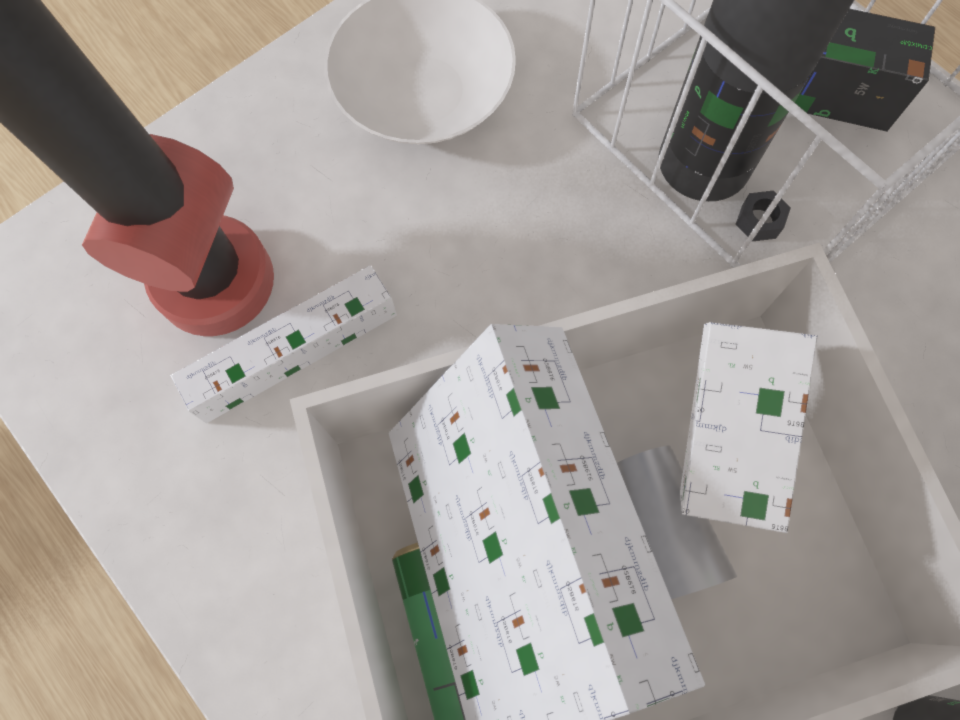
[request] Is it the case that the surface at [773, 664] lies farther from the camera than the box at pixel [747, 425]?
[reply] Yep
[request] How far does the camera sit from the cup at pixel [671, 531]? Roughly is fine. Tell me briefly.
[reply] It's roughly 56 cm from the lens.
[request] Could you estimate how far the surface at [255, 709] is from the camera? Roughly is fine. Tell me briefly.
[reply] I'd estimate 58 cm.
